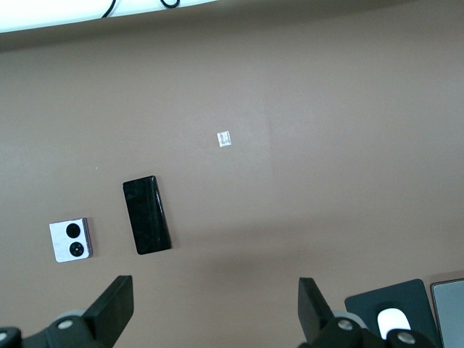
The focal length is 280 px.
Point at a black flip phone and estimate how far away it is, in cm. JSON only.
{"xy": [147, 217], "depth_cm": 58.7}
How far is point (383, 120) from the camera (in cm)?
56.0
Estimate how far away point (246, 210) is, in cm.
58.1
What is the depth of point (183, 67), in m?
0.580
